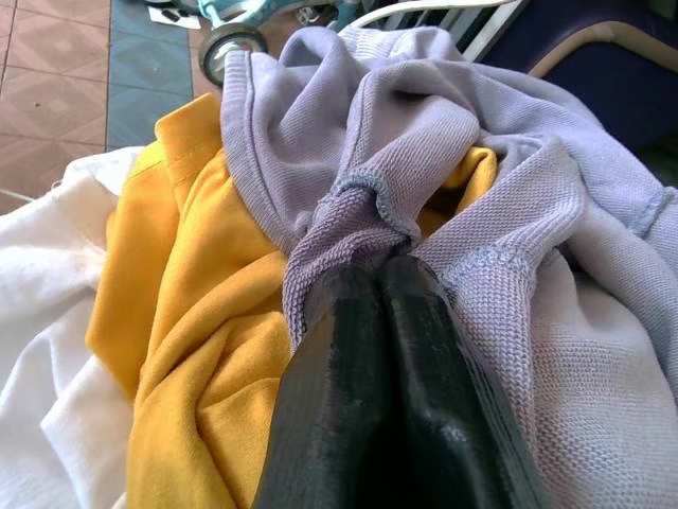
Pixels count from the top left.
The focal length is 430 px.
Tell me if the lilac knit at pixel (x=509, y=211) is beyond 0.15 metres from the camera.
No

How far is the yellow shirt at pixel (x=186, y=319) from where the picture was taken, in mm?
Looks like 108 millimetres.

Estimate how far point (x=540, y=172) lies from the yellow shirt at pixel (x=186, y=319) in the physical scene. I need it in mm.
Straight line: 96 millimetres.

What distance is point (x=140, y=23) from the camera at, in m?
Depth: 1.039 metres.

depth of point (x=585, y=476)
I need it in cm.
Its depth is about 6.9 centimetres.

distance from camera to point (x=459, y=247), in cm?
That's 9.9 centimetres.

